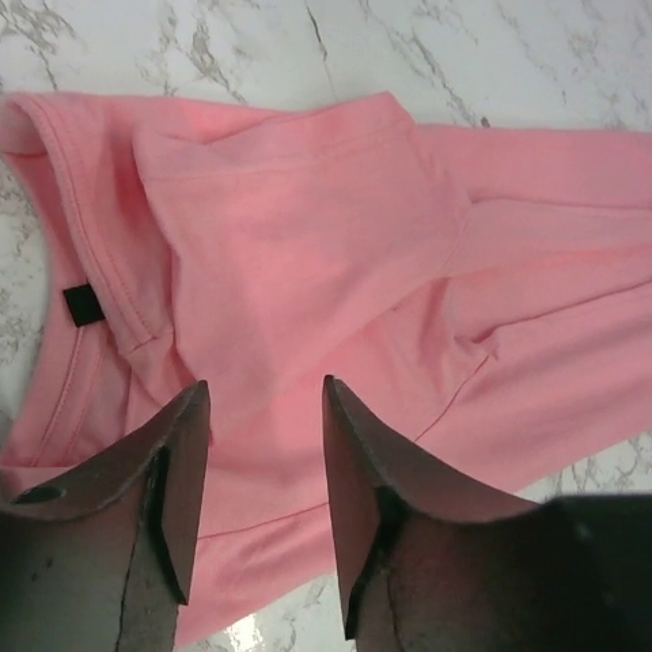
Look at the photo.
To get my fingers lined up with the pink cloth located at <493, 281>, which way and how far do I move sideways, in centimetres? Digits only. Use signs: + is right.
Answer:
+13.5
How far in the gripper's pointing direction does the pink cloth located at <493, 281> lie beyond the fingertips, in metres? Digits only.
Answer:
0.141
